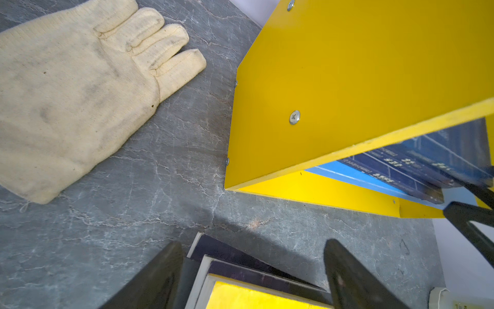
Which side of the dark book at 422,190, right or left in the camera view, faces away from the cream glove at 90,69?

right

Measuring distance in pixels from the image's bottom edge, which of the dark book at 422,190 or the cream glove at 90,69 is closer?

the dark book

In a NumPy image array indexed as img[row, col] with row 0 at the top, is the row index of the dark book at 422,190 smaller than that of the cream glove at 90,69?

no

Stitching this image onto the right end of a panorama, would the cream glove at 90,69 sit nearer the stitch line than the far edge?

yes

